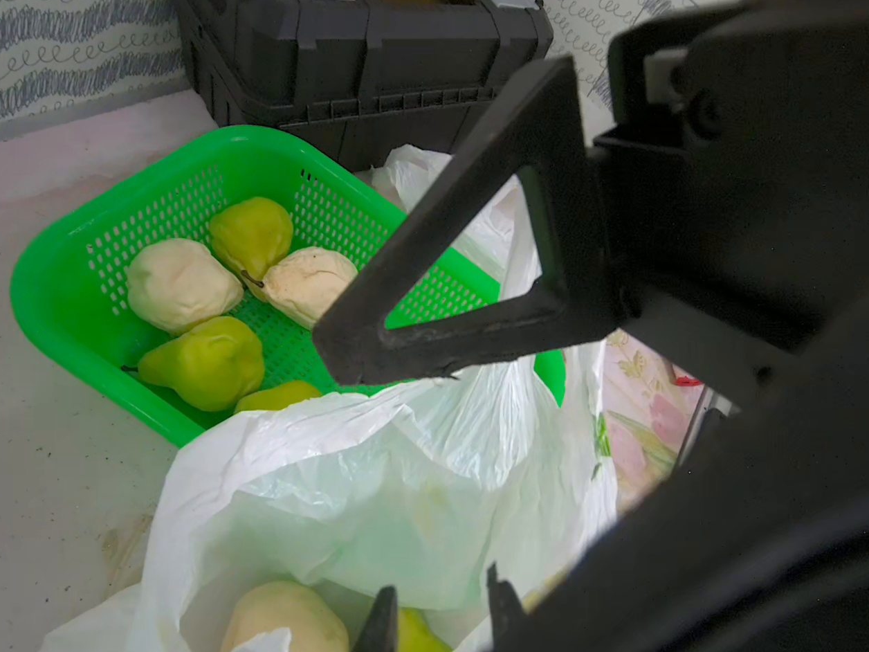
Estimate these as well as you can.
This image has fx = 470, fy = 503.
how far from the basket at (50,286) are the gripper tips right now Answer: approximately 34.6 cm
